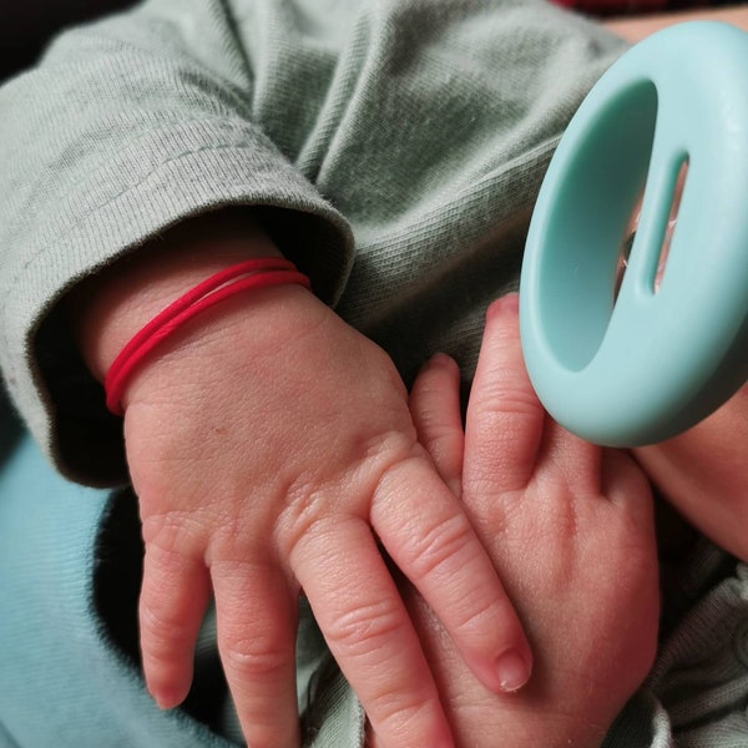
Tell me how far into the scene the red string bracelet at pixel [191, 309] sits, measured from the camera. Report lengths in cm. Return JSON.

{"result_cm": 18.1}

